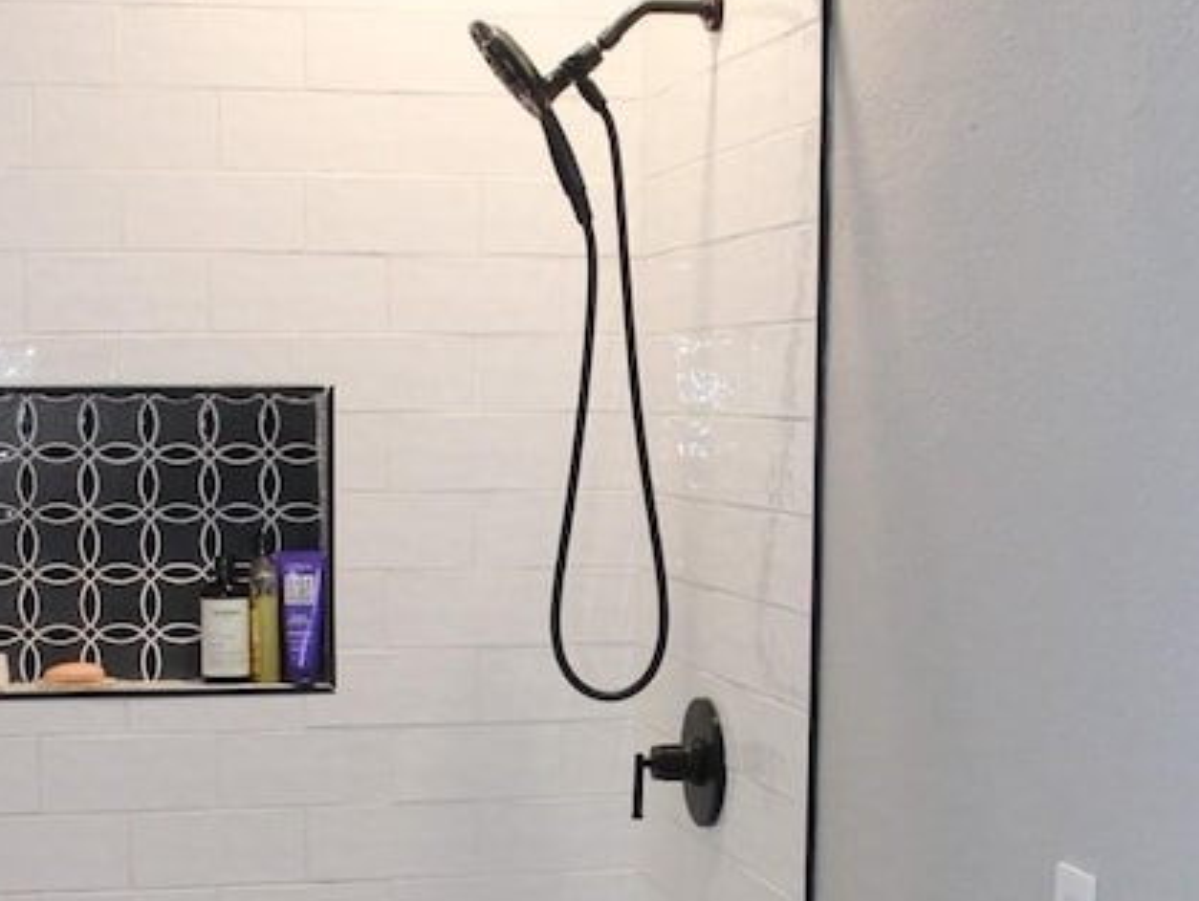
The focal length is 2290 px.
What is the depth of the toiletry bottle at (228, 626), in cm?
340.0
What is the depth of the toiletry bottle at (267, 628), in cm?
342.4
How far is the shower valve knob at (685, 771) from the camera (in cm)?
307.6
